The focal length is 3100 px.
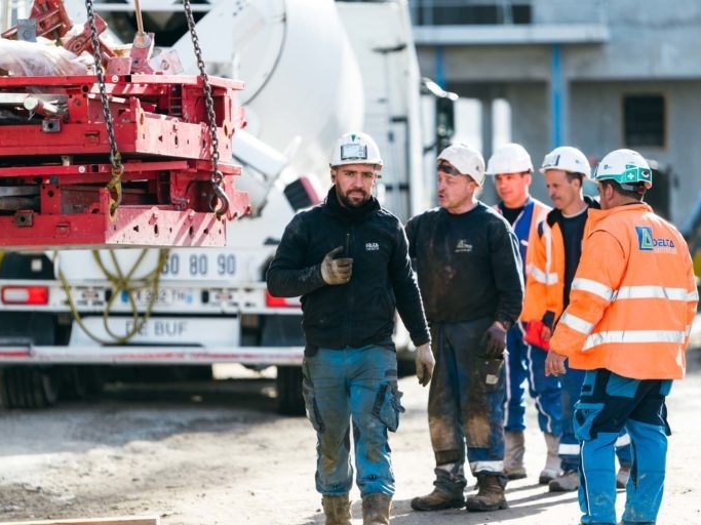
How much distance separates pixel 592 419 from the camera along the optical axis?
13.3m

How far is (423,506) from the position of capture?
611 inches

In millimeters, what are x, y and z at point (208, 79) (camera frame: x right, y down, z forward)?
(-604, -781, 13210)

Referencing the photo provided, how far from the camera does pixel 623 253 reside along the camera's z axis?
43.8ft

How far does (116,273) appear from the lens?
2161cm

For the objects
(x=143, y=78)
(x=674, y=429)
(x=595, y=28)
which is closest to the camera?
(x=143, y=78)

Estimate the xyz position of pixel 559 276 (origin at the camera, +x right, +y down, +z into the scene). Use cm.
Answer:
(112, 7, 1663)

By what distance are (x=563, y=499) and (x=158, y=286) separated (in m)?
6.20

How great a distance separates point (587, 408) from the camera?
13361 millimetres

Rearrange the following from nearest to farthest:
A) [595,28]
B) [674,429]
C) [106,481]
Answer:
[106,481] → [674,429] → [595,28]

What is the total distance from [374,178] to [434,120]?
1598 cm

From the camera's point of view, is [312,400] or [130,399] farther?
[130,399]

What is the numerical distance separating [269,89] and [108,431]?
2.59 meters

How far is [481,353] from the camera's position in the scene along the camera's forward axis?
15.6 m

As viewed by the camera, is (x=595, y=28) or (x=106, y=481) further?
(x=595, y=28)

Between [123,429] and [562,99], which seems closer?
[123,429]

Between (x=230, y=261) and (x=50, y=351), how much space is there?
55.3 inches

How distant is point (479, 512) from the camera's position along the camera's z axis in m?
15.5

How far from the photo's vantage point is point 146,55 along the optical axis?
13429 mm

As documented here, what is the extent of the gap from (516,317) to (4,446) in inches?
205

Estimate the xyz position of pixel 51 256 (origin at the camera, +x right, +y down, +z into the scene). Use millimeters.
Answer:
(-2100, -40, 21779)

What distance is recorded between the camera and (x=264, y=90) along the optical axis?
2089 cm

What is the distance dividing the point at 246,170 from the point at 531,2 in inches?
1902
